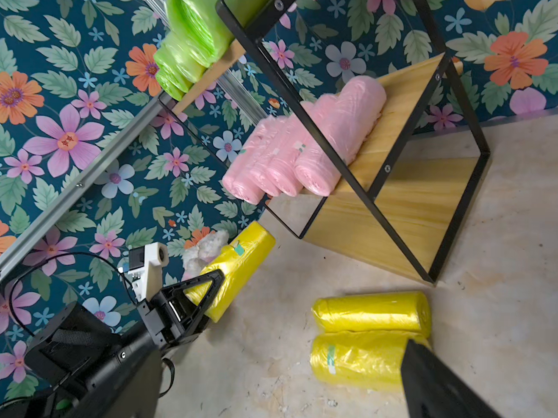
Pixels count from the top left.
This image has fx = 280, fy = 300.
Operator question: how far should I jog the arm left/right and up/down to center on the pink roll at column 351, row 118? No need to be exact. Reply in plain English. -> Along its own axes, the gripper should go toward the pink roll at column 351, row 118 by 8cm right and 2cm up.
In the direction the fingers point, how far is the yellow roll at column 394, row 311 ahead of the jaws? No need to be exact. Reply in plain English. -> Depth-wise, along the approach, the yellow roll at column 394, row 311 lies in front of the fingers by 18cm.
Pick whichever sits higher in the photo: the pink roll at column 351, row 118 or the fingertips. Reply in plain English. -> The pink roll at column 351, row 118 is higher in the photo.
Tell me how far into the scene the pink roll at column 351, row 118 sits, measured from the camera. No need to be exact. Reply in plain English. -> The camera is separated from the pink roll at column 351, row 118 by 31cm.
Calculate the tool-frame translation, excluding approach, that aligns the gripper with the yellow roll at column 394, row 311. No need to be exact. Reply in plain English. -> In the end effector's frame, pointing the fingers straight at the yellow roll at column 394, row 311 calls for a shift of 14cm right and 17cm down.
